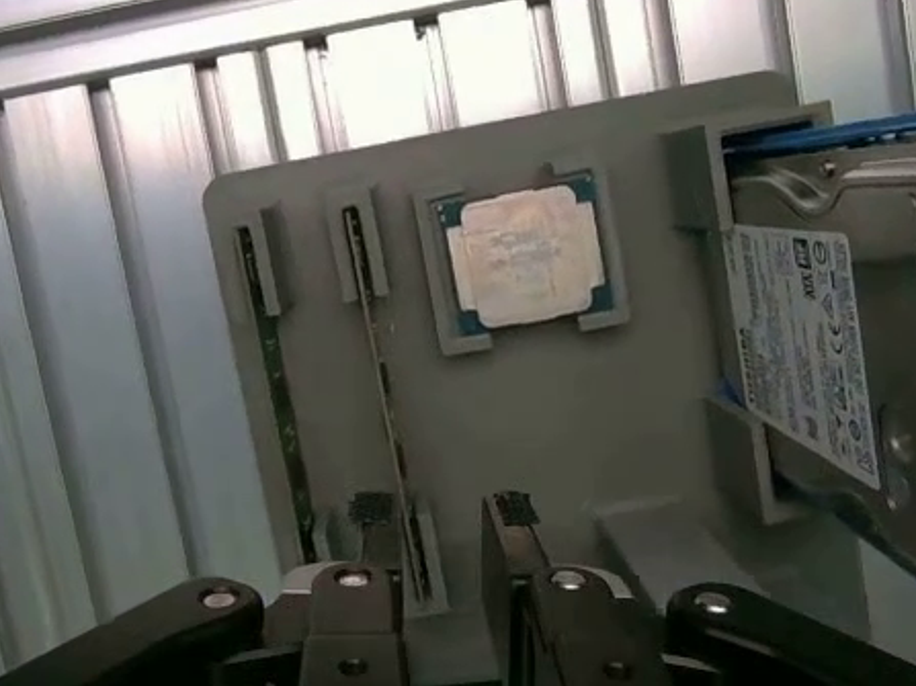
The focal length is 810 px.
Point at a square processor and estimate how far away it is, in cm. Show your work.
Pixel: (525, 248)
Opposite edges: (451, 267), (598, 242)
Apparent span = sqrt((598 - 451)^2 + (267 - 242)^2) = 149 px
Real span: about 4.9 cm
Depth = focal length * real span / apparent span = 810 * 4.9 / 149 = 26.6 cm
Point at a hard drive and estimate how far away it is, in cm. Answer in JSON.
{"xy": [880, 263], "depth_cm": 16.9}
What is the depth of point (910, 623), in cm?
29.2
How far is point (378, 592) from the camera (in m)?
0.104
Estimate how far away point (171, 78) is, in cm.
28.4
